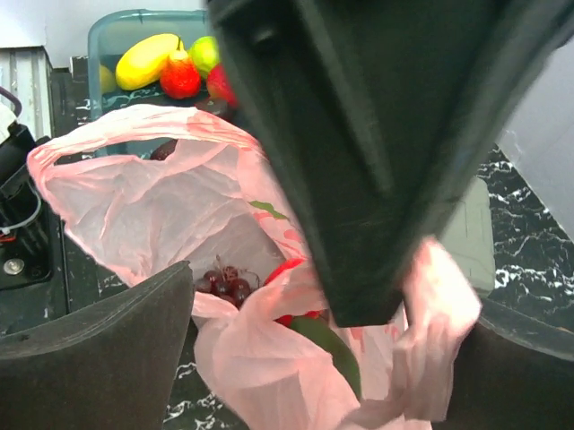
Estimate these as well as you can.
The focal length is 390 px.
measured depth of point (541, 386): 6.3 centimetres
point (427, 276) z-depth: 8.9 centimetres
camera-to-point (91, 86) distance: 53.1 centimetres
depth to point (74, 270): 46.2 centimetres
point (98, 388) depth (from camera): 8.3 centimetres
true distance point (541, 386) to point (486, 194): 58.1 centimetres
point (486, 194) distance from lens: 57.9 centimetres
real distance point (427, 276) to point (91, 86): 56.3 centimetres
